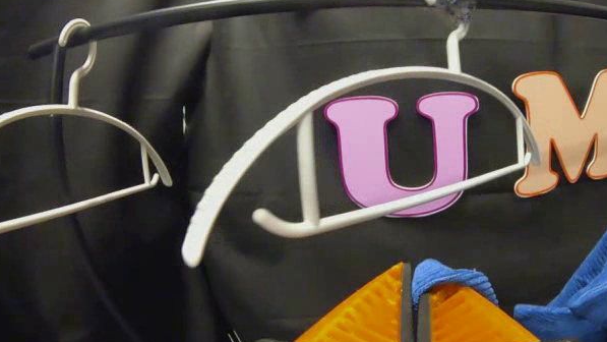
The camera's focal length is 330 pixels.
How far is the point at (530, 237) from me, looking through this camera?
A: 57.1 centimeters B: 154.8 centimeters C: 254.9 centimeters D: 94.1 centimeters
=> A
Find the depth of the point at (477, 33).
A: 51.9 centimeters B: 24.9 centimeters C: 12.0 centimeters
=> A
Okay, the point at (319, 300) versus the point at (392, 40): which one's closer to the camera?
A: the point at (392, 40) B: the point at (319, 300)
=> A
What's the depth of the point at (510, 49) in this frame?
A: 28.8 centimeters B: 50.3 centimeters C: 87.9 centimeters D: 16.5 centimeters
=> B
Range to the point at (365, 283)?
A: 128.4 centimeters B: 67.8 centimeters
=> B
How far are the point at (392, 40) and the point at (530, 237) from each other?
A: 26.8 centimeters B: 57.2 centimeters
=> B
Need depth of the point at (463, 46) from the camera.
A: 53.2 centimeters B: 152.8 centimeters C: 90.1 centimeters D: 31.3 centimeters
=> A
